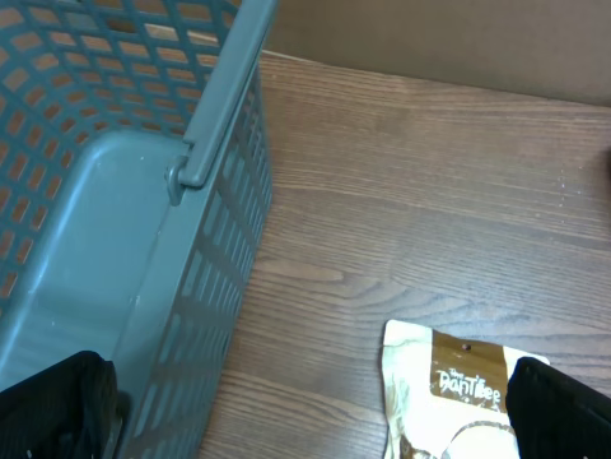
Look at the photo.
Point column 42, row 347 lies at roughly 40 centimeters from the camera.
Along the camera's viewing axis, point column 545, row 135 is 46 centimeters out.
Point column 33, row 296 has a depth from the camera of 42 centimeters.
